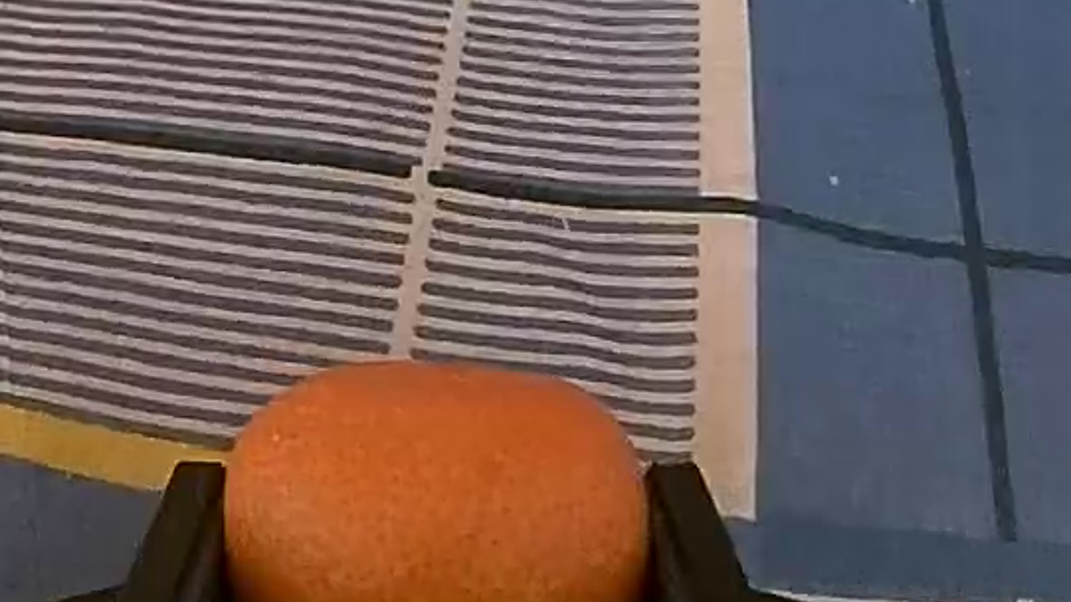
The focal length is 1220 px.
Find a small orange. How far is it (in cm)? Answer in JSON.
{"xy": [432, 525], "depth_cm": 9.9}
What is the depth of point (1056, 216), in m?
0.157
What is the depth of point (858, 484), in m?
0.133
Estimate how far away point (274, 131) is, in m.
0.164
